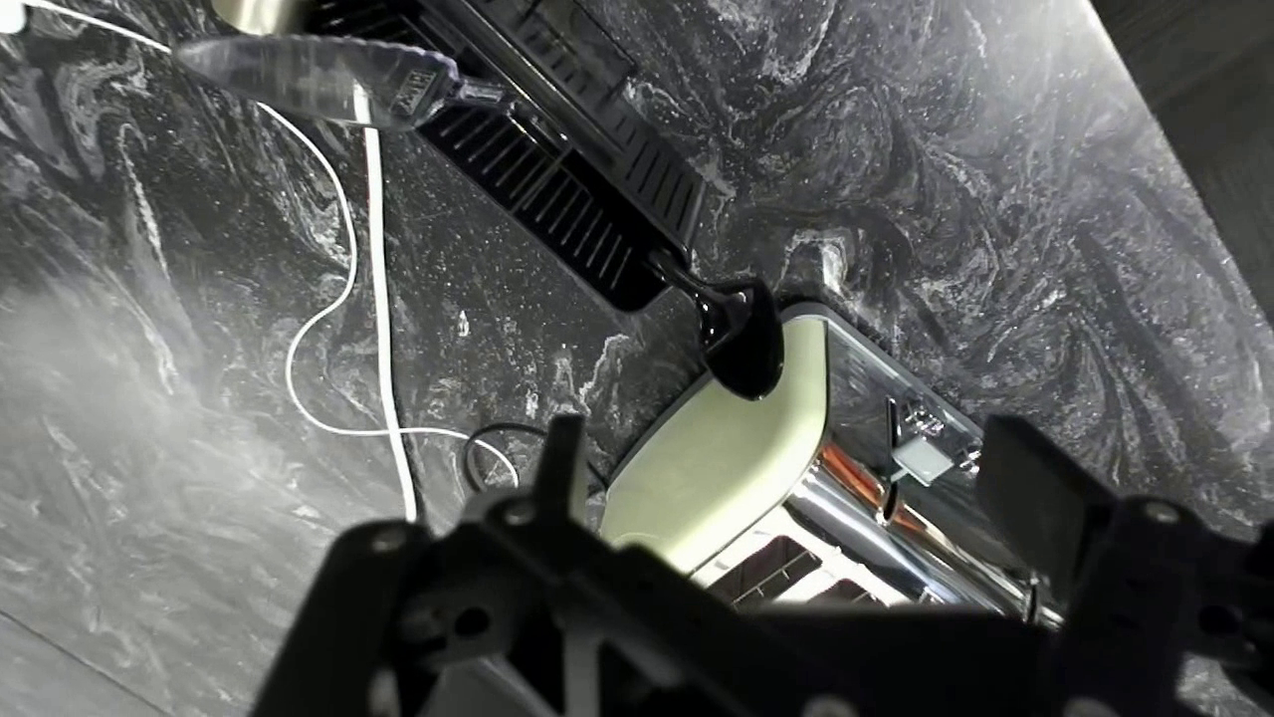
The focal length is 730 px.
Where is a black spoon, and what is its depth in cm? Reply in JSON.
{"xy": [741, 330], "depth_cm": 39.0}
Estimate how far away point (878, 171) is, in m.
0.481
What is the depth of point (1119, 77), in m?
0.431
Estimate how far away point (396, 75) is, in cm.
32.1
